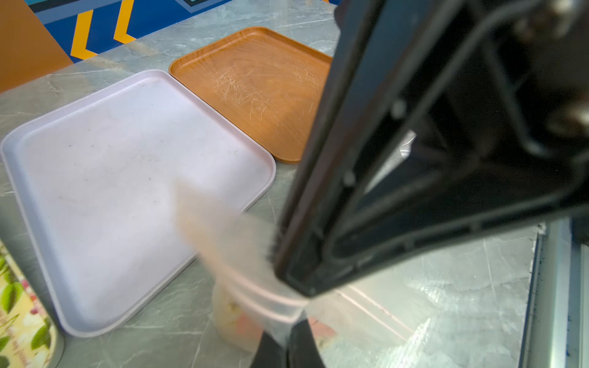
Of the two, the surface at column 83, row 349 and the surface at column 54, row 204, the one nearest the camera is the surface at column 83, row 349.
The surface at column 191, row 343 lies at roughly 16.2 centimeters from the camera.
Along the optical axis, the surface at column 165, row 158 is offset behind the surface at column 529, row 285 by 7.2 centimeters.
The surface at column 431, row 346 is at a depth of 16.2 centimeters.
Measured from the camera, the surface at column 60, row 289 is 17.4 centimeters away.
